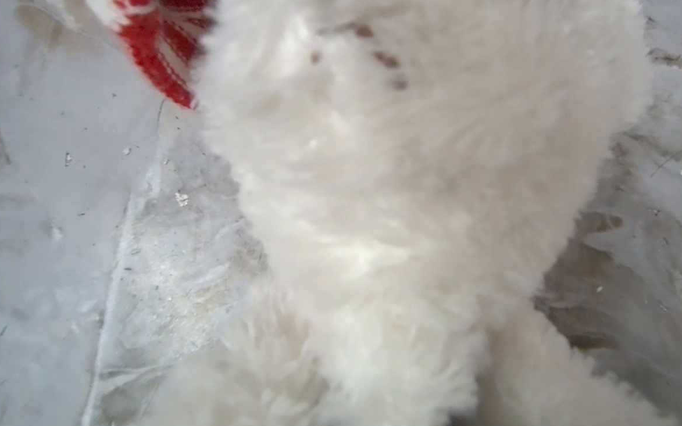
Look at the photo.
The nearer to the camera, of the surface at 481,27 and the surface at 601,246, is the surface at 481,27.
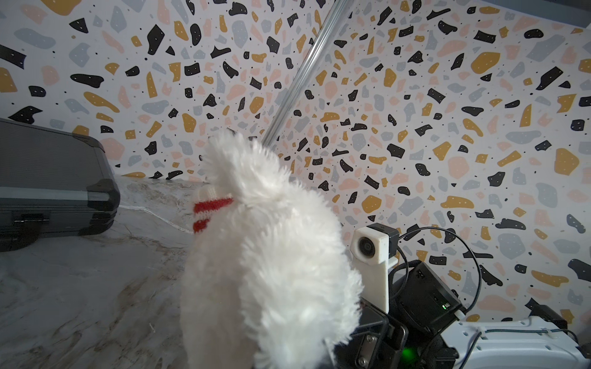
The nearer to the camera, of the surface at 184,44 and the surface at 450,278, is the surface at 184,44.
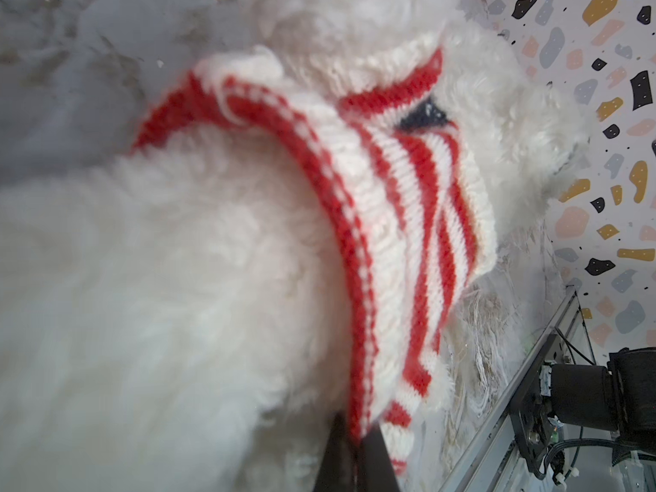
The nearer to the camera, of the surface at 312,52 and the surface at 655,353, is the surface at 312,52.
